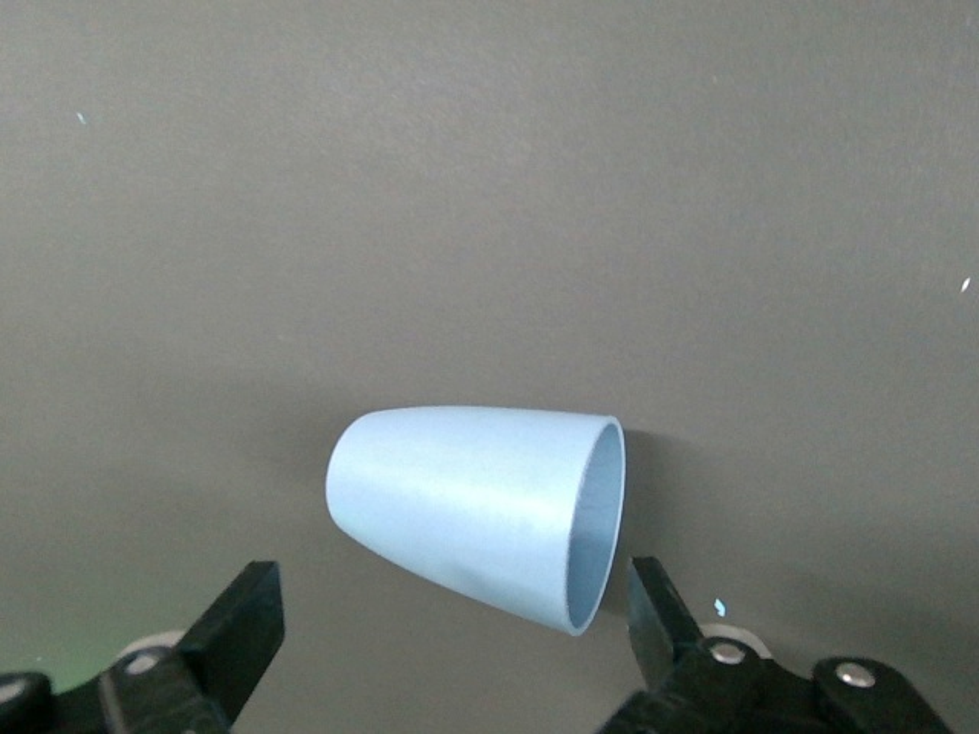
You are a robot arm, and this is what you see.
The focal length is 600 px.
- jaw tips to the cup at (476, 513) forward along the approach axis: 0.033 meters
